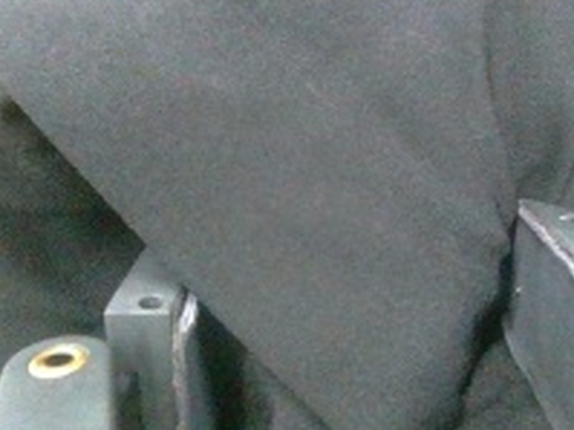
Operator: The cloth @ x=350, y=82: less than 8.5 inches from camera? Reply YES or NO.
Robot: YES
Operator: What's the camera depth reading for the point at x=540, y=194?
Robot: The depth is 4.1 inches.
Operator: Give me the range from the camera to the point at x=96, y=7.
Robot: It's roughly 3.2 inches from the lens.
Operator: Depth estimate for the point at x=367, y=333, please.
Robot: It's roughly 3.4 inches from the lens.
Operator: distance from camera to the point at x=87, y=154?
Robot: The point at x=87, y=154 sits about 3.1 inches away.
